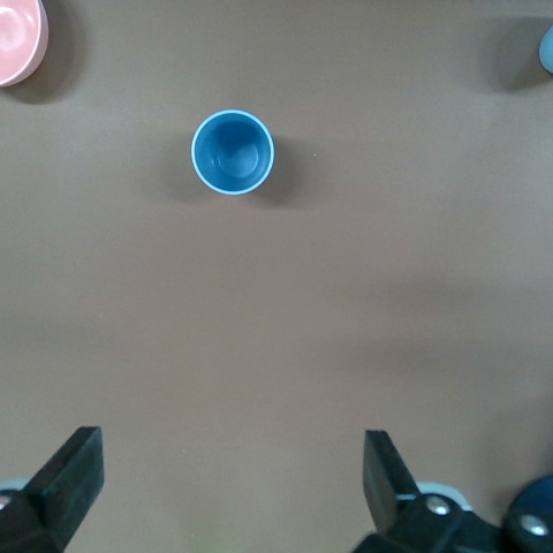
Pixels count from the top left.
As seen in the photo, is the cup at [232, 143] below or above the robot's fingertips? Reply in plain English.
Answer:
The cup at [232, 143] appears above the robot's fingertips in the photo.
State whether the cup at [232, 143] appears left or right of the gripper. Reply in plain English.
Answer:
Relative to the end effector, the cup at [232, 143] falls on the left.
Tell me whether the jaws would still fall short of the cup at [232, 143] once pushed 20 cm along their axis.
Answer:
yes
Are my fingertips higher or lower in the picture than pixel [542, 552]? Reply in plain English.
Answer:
The fingertips are higher in the picture.
